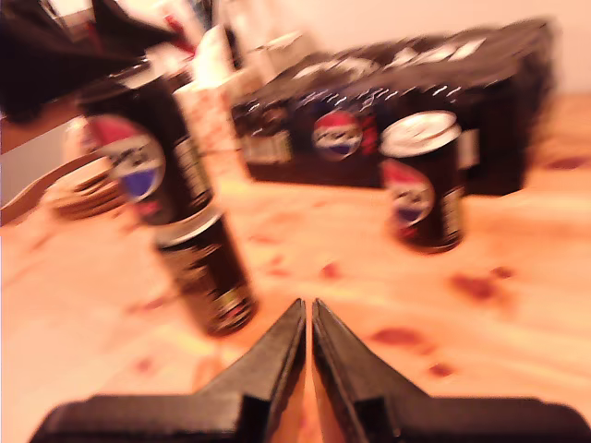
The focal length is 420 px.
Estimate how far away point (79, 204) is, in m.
0.699
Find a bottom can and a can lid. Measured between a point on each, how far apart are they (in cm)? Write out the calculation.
Bottom can: at (198, 251), depth ~ 32.4 cm
Can lid: at (421, 133), depth ~ 34.9 cm
Offset in the image plane ~ 20.5 cm
Depth offset = 34.9 - 32.4 = 2.5 cm
Straight-line distance = sqrt(offset in the image plane**2 + depth offset**2) = sqrt(20.5**2 + 2.5**2) = 20.7 cm
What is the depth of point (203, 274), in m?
0.335
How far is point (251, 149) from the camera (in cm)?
60.5
